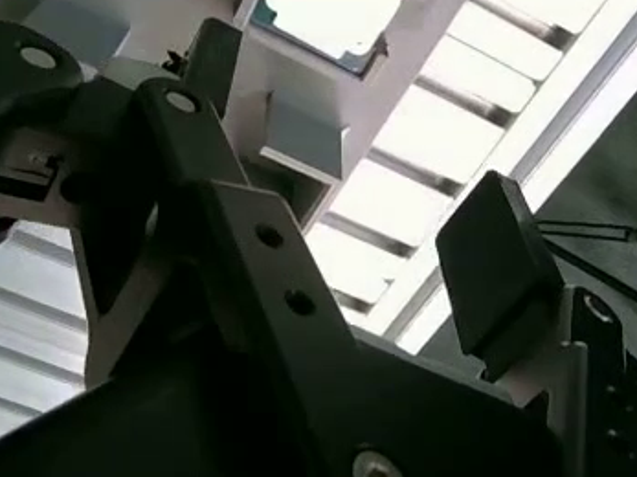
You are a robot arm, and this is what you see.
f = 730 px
In this image, the spot at pixel (382, 24) is behind the spot at pixel (518, 332) by roughly 12.8cm.
Measured point to point, the spot at pixel (382, 24) and the spot at pixel (518, 332) are 15.9cm apart.
From the viewpoint of this photo, the spot at pixel (492, 349) is 13.3cm away.
In camera coordinates, the spot at pixel (111, 474) has a depth of 6.2cm.
Between the spot at pixel (158, 105) and the spot at pixel (101, 448), the one closer to the camera is the spot at pixel (101, 448).
The spot at pixel (492, 349) and the spot at pixel (158, 105) are 7.2cm apart.
From where the picture was taken, the spot at pixel (404, 402) is about 7.5cm away.
A string stretched from the spot at pixel (111, 474) to the spot at pixel (404, 402) would measure 2.9cm.
